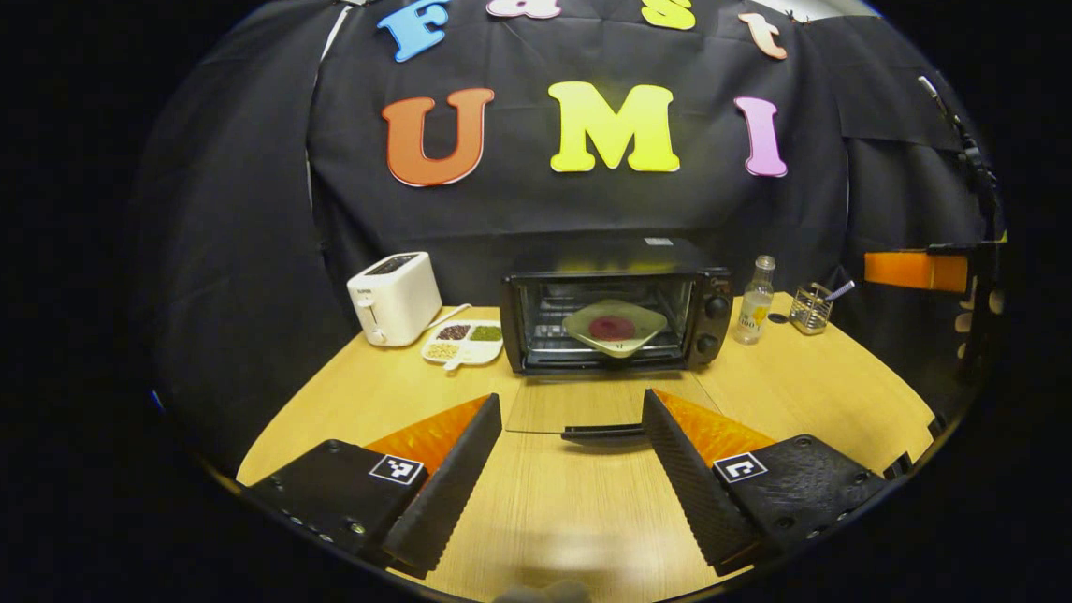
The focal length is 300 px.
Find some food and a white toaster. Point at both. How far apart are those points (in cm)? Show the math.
Food: at (612, 328), depth ≈ 44.3 cm
White toaster: at (392, 287), depth ≈ 45.3 cm
Offset in the image plane ≈ 38.1 cm
Depth offset = 45.3 − 44.3 = 1.0 cm
Total distance = √(offset in the image plane² + depth offset²) = √(38.1² + 1.0²) = 38.1 cm
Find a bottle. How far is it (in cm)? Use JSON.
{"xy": [758, 295], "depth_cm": 44.4}
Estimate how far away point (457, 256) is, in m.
0.694
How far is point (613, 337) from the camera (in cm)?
42.0
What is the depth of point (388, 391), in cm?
36.4
